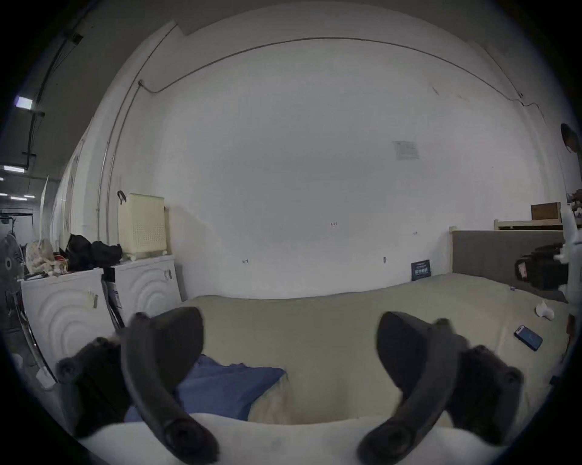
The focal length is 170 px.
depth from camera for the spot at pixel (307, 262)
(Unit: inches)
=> From the lens, the spot at pixel (307, 262) is about 44.9in away.
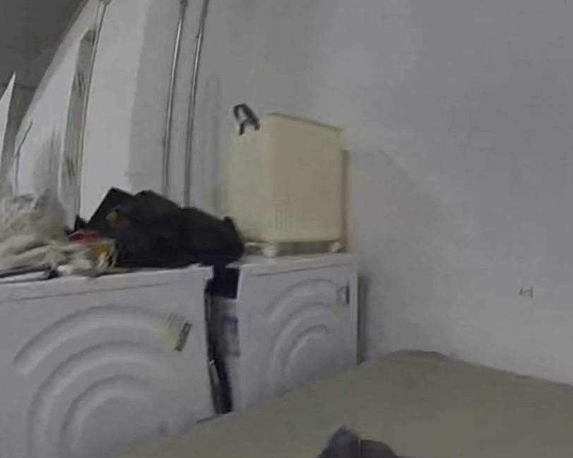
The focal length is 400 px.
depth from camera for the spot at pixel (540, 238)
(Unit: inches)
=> From the lens, the spot at pixel (540, 238) is about 42.3in away.
